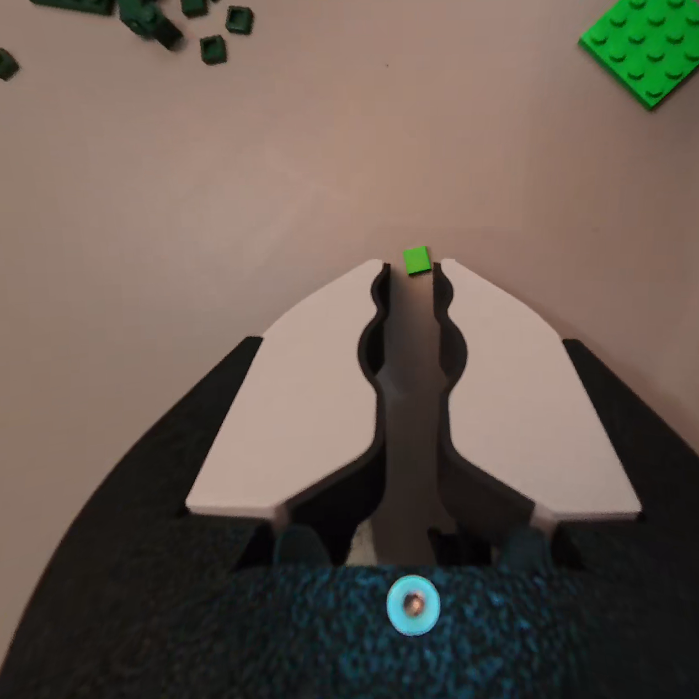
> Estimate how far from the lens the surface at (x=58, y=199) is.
17.0 cm
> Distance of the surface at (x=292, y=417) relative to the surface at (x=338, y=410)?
0.8 cm
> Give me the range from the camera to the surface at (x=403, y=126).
14.0 cm
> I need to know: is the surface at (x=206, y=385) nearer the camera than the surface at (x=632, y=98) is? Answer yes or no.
yes
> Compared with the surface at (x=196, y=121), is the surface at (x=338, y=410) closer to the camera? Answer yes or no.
yes
